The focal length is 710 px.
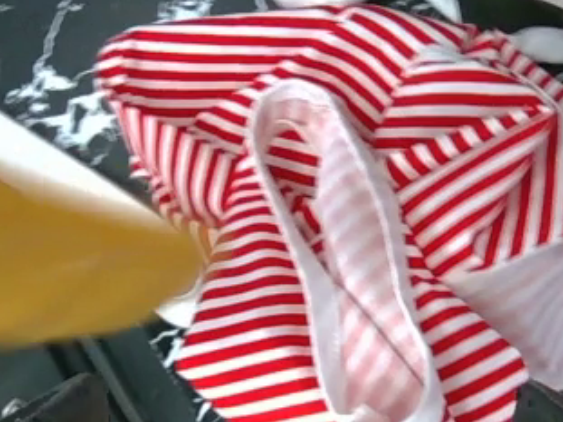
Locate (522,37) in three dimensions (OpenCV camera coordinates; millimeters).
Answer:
(111, -79, 334)

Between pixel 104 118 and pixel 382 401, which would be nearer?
pixel 382 401

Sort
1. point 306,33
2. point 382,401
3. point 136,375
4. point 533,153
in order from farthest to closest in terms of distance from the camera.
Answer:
point 136,375 > point 306,33 > point 533,153 > point 382,401

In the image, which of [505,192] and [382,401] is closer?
[382,401]

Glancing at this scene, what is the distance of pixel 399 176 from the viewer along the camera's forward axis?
289mm

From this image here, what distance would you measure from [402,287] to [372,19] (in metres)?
0.138

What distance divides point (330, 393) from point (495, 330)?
0.216ft

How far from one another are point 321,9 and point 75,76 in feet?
0.495

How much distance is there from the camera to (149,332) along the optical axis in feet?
1.271

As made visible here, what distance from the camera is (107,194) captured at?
379 mm

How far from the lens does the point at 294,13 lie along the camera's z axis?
1.174ft

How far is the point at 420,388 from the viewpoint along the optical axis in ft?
0.802

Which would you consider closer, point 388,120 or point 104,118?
point 388,120

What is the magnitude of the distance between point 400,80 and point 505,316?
0.116 metres

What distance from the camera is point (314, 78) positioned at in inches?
13.35

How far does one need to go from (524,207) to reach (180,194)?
0.154 metres

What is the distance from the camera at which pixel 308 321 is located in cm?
27.2

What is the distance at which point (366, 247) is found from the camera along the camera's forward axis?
277 millimetres

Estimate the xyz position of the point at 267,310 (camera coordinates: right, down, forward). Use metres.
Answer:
(-0.006, 0.039, 0.275)

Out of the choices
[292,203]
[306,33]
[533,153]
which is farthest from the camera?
[306,33]

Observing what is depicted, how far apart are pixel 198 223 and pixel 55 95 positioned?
0.460 ft

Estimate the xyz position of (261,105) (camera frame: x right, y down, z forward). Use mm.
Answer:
(-8, -44, 316)

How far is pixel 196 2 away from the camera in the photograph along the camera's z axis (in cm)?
40.0
